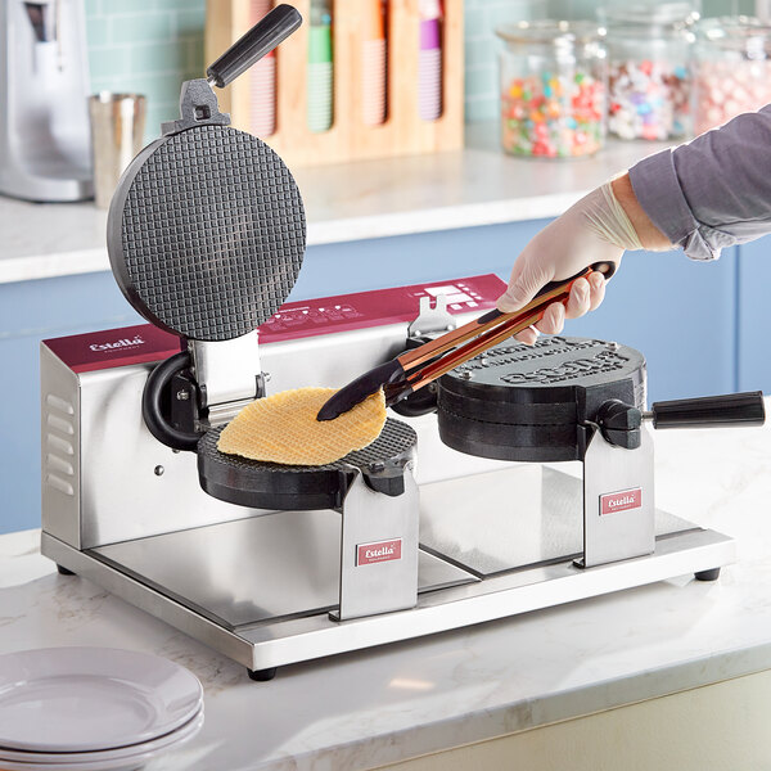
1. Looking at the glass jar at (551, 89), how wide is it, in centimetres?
17.2 centimetres
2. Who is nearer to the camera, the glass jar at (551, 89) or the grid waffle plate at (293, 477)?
the grid waffle plate
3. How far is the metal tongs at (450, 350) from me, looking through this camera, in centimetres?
208.7 centimetres
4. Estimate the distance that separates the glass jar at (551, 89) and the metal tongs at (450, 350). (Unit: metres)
1.909 metres
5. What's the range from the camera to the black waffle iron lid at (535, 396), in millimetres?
2059 millimetres
